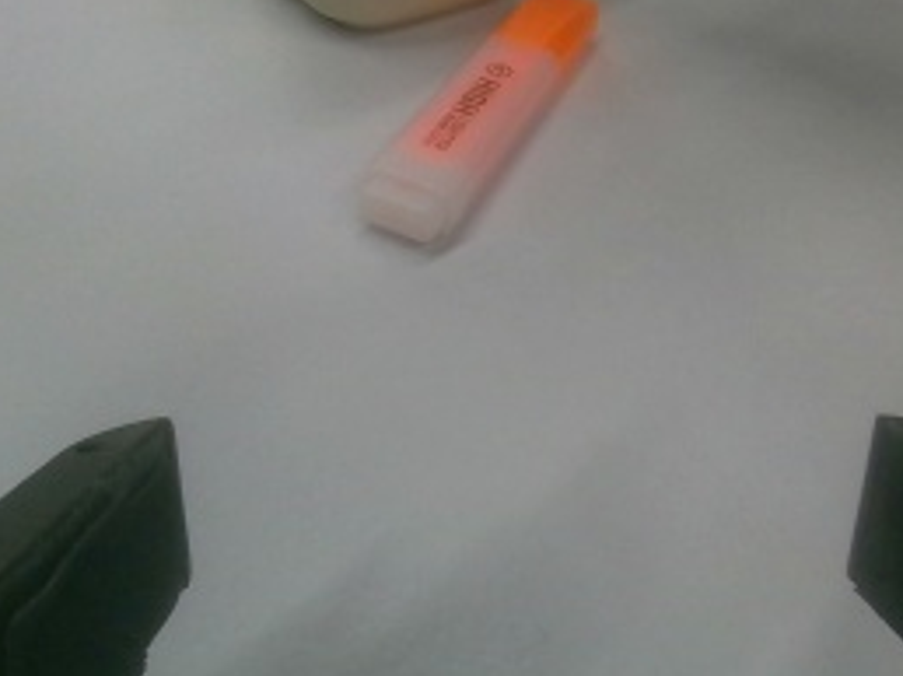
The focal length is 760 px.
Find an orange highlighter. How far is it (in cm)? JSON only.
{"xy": [432, 173], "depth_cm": 17.9}
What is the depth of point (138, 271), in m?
0.17
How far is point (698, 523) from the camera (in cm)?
14.6
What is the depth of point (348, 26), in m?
0.24
